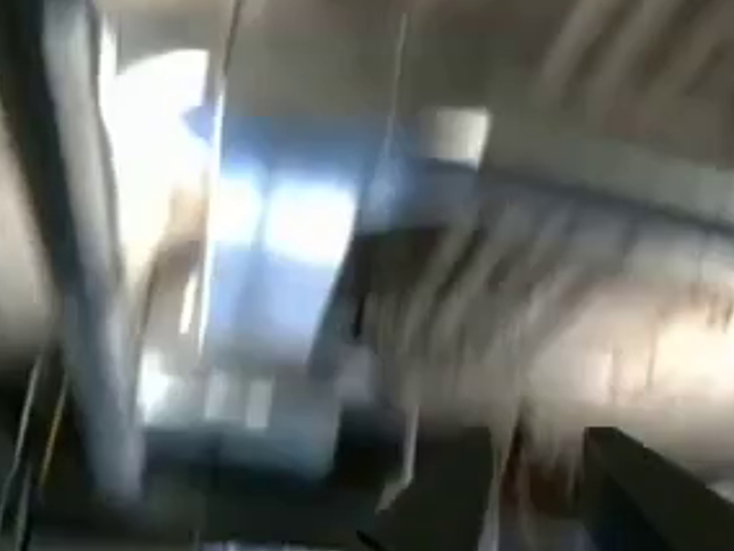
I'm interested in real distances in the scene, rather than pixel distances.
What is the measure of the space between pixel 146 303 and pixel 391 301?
26.73 inches

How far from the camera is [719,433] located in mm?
2715

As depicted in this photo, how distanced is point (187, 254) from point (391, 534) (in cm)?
217.2

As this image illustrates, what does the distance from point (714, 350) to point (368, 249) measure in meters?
1.047

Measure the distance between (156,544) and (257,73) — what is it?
1880mm

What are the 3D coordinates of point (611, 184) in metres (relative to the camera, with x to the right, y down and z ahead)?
(0.545, -0.202, 1.835)

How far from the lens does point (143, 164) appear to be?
1936 millimetres

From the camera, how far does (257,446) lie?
10.215 ft

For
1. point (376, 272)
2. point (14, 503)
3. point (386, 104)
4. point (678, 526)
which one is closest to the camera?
point (678, 526)

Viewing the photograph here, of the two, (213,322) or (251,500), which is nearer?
(213,322)

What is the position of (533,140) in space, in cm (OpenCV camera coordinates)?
(35.2, -28.2, 175.7)

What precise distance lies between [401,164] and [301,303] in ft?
2.076

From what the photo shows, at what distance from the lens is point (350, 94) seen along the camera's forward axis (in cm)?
171.7

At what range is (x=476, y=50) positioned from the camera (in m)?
1.589

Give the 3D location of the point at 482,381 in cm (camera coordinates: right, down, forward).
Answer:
(36.1, 32.9, 258.9)

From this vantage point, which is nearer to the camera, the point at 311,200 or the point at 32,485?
the point at 311,200

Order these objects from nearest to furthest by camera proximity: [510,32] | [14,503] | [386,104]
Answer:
1. [510,32]
2. [386,104]
3. [14,503]

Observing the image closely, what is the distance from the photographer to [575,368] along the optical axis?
247.6 cm

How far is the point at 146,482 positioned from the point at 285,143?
1.659 metres

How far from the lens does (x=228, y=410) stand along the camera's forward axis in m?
2.893

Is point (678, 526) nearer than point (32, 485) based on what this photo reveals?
Yes

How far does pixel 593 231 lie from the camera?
1962 mm

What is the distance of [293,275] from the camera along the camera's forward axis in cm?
223.5
